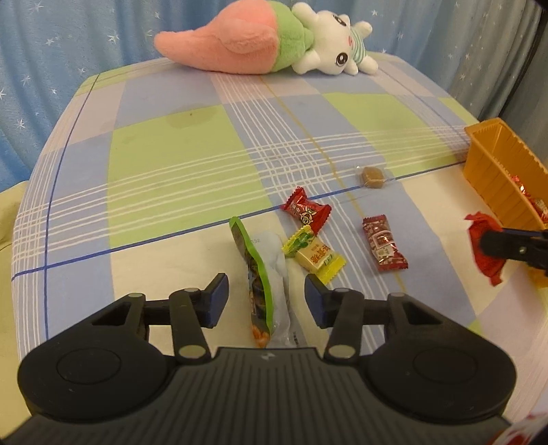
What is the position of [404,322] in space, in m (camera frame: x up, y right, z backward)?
(-0.034, 0.044, -0.069)

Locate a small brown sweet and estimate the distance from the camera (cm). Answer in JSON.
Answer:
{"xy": [372, 176], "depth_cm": 24.4}

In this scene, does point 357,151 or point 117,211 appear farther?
point 357,151

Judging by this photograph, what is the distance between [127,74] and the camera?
0.374 meters

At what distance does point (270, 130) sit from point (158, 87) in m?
0.207

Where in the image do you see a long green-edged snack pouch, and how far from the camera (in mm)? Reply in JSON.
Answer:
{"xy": [259, 274], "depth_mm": 155}

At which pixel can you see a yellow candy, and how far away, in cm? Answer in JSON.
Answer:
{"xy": [317, 255], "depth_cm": 18.6}

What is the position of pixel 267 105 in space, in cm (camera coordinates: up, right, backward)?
(14.6, -0.1, -31.3)

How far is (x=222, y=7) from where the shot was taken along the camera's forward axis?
435mm

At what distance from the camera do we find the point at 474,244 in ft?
0.490

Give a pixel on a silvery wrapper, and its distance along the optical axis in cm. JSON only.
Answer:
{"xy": [283, 274], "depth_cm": 17.8}

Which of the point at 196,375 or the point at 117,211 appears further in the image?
the point at 117,211

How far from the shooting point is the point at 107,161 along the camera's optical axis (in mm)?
240

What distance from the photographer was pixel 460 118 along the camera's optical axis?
37.8cm

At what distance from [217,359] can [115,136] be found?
1.003 ft

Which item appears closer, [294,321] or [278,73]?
[294,321]

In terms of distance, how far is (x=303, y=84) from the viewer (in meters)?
0.358

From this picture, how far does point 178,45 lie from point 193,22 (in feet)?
0.702

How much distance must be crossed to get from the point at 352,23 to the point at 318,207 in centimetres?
62.3

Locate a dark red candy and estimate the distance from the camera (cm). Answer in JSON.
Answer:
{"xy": [384, 244], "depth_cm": 19.4}

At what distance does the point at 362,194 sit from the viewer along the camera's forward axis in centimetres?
23.9

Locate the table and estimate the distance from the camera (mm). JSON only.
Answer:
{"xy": [171, 164], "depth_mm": 242}

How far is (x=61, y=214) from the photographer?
198mm
